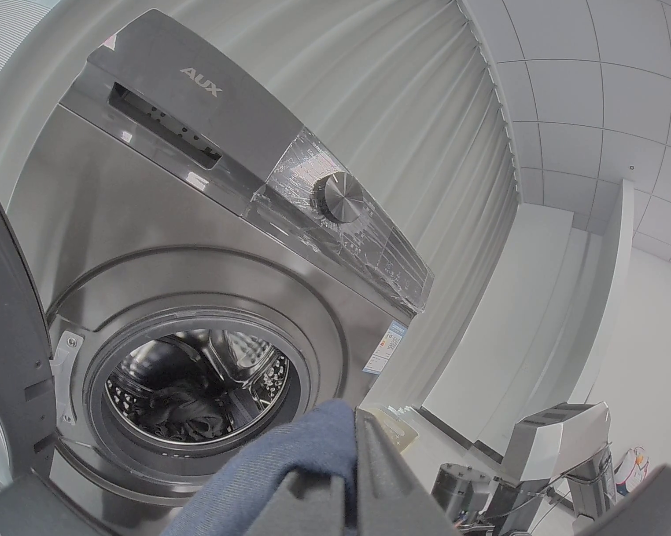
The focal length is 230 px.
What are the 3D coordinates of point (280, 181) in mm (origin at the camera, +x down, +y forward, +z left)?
(-86, 218, 54)

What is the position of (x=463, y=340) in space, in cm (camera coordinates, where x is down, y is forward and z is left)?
(77.2, 220.6, -140.5)

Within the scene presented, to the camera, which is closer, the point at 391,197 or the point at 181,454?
the point at 181,454

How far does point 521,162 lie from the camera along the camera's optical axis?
1870mm

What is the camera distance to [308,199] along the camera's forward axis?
0.241 meters

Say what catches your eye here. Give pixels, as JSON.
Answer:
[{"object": "blue cloth", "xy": [276, 473]}]

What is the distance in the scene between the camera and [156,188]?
0.537 feet

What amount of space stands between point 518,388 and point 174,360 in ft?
8.856

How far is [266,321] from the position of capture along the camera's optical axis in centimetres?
26.3

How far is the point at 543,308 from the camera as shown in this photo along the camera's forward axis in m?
1.825

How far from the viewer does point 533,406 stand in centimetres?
150.9

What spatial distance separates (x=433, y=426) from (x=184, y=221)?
8.697 ft

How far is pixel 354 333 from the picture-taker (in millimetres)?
349

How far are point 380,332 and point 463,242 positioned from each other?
155.7cm

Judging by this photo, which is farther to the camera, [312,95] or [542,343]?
[542,343]

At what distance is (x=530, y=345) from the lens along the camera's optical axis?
5.790 feet

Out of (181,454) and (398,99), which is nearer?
(181,454)

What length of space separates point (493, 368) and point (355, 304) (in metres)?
2.429
